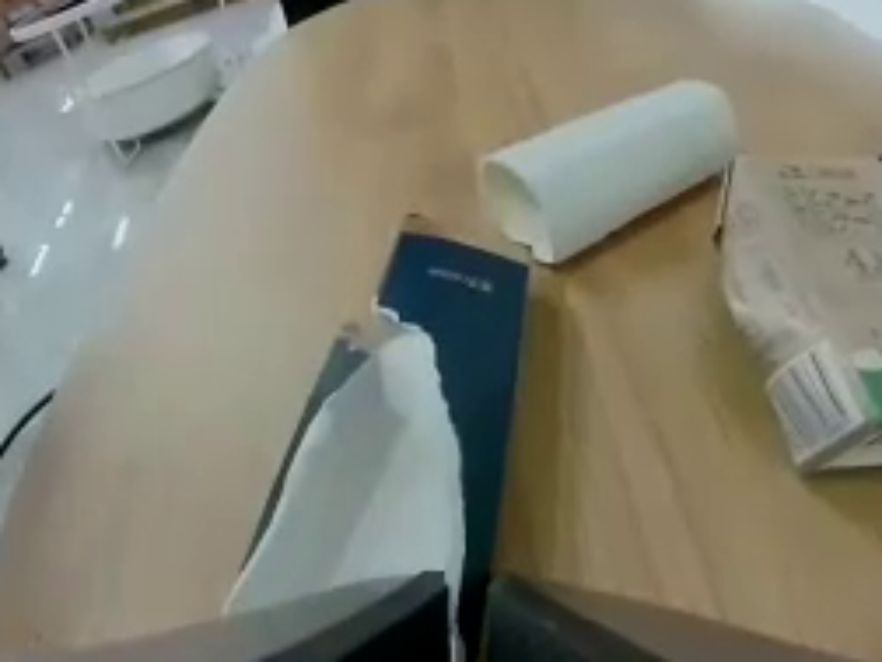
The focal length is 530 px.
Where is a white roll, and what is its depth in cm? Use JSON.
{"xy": [607, 169], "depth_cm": 17.5}
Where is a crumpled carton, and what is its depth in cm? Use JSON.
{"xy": [866, 320], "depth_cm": 11.1}
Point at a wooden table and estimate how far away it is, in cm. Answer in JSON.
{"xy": [649, 460], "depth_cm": 13.1}
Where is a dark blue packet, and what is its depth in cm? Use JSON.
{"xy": [467, 348], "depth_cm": 13.5}
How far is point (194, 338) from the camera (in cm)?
17.6
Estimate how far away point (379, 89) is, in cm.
30.3
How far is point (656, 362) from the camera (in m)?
0.151
